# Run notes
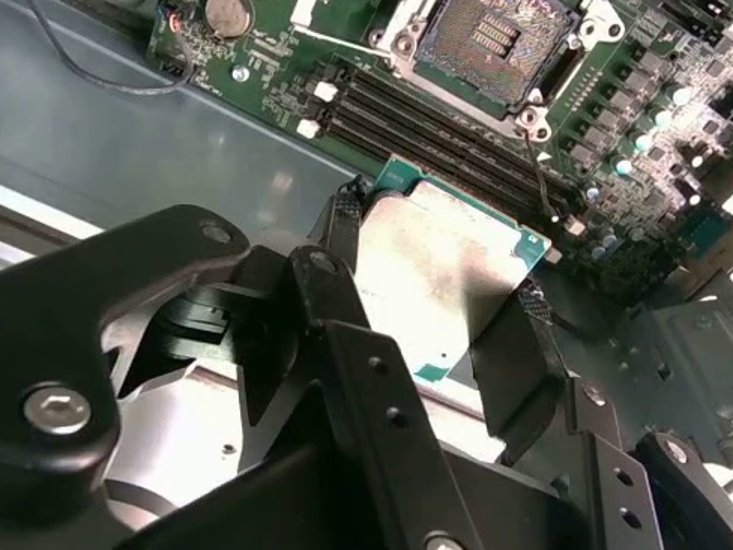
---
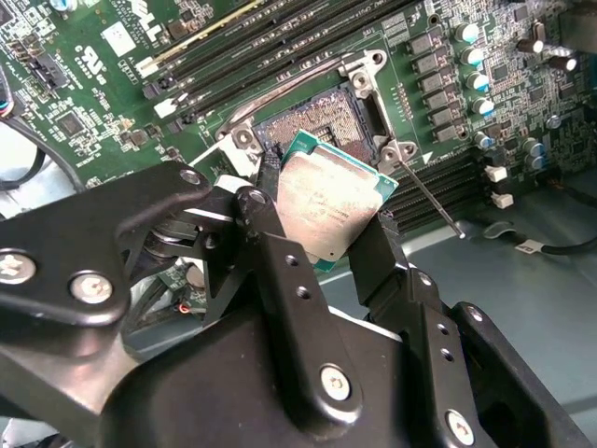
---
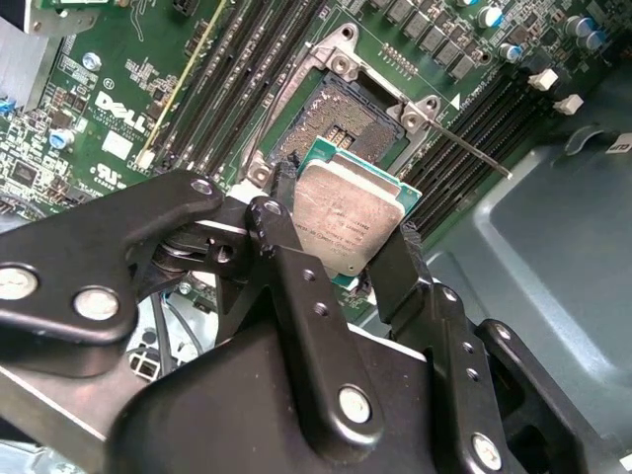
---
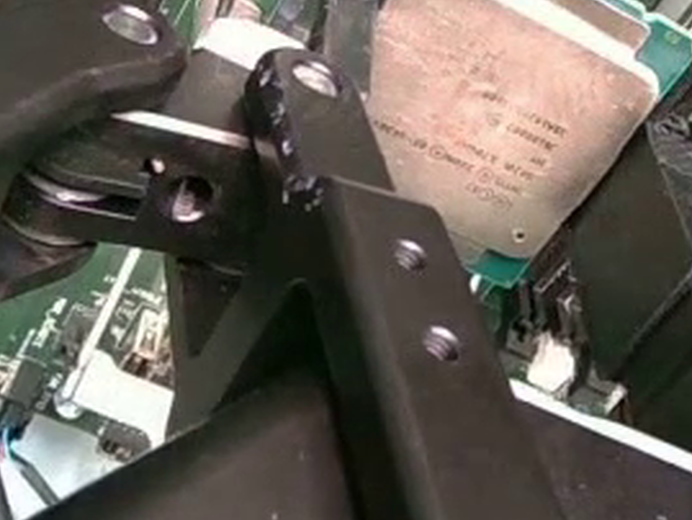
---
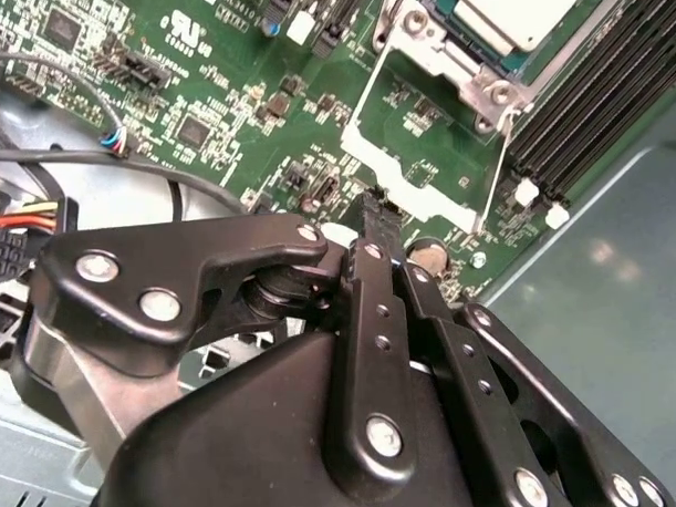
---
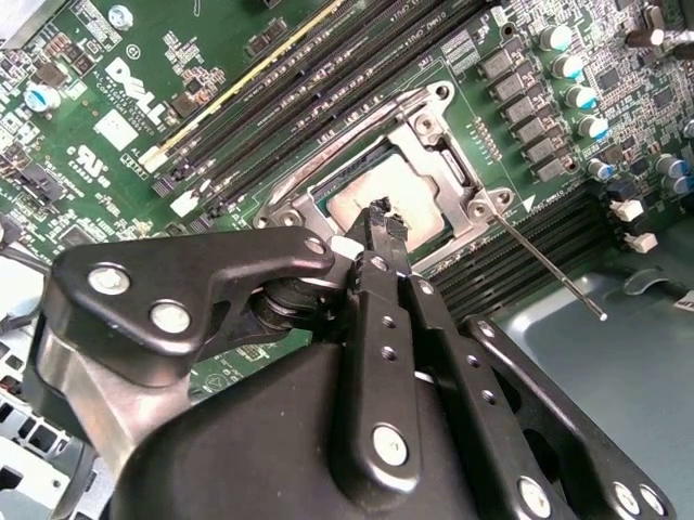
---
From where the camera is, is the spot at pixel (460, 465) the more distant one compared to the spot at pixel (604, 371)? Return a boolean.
false
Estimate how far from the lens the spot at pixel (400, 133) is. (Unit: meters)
0.170
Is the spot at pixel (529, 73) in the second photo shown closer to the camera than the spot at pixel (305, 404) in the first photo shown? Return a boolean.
false
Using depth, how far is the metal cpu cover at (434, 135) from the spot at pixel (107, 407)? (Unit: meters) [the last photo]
0.152
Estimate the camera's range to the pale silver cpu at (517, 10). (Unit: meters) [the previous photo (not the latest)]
0.159
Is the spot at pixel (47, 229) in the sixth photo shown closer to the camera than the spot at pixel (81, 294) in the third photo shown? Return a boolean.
false
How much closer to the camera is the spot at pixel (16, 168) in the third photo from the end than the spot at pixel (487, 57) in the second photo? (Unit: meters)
0.102
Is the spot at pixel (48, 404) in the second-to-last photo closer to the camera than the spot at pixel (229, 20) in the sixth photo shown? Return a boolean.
true
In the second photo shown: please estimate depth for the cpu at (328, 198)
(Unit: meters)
0.145
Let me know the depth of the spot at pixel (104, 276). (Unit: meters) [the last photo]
0.071
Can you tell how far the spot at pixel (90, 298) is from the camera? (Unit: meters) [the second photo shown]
0.061
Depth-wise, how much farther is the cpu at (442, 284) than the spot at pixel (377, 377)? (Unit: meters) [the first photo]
0.070
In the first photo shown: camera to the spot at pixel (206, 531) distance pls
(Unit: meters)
0.062
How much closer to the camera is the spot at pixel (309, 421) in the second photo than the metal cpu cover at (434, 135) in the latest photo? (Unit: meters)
0.116
